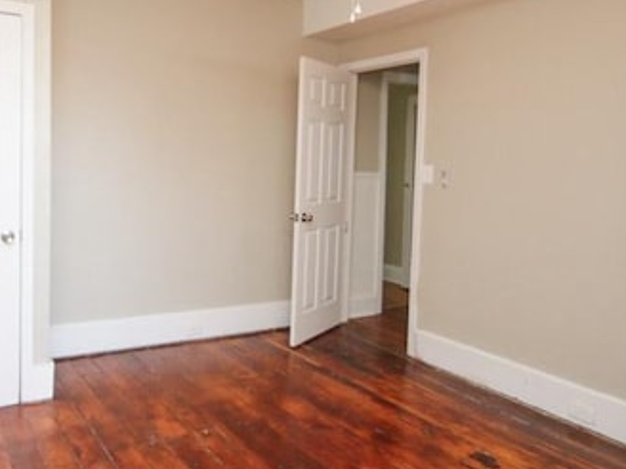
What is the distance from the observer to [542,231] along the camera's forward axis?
133 inches

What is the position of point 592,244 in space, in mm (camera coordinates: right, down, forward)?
(1432, 33, 3190)

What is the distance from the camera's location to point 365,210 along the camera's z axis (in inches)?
195

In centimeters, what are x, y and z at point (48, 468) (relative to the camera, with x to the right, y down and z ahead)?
(-115, 102, 224)

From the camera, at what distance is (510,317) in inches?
140

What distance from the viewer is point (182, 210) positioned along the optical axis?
3900 mm

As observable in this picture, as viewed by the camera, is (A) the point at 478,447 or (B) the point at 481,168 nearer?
(A) the point at 478,447

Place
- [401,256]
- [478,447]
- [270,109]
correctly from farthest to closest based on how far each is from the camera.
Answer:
[401,256] > [270,109] > [478,447]

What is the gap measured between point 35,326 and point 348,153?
2812mm

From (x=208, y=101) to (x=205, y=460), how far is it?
2526mm

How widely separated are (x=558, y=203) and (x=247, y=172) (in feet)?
6.90

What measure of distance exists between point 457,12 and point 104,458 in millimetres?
3385

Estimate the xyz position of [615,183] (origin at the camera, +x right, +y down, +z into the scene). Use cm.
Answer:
(150, -28, 307)

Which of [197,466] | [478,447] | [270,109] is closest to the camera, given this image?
[197,466]

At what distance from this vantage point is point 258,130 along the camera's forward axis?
4.24 meters

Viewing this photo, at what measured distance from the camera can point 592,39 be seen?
10.1 ft

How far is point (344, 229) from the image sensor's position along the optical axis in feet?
15.2

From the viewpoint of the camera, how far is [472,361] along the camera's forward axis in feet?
12.3

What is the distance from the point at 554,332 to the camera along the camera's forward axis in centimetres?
337

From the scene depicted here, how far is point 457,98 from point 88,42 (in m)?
2.51

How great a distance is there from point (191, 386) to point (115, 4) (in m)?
2.58

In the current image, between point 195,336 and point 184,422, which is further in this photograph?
point 195,336
